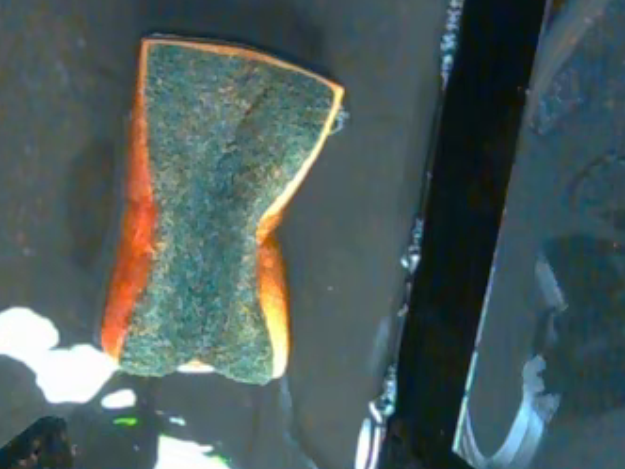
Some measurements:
The real-world distance between the spot at pixel [241, 210] and the spot at pixel [588, 309] is approximately 13.5 centimeters.
Comparing how far the spot at pixel [432, 283] and the spot at pixel [614, 341] are from the camera, the farther is the spot at pixel [614, 341].
Judging by eye, the spot at pixel [599, 4] is 19.8 centimeters from the camera.
Between the spot at pixel [241, 210] and the spot at pixel [588, 309], the object deeper in the scene is the spot at pixel [588, 309].
In camera coordinates, the spot at pixel [362, 266] has a depth of 20.2 centimeters.
The image puts the spot at pixel [319, 49] at a depth of 18.3 centimeters.
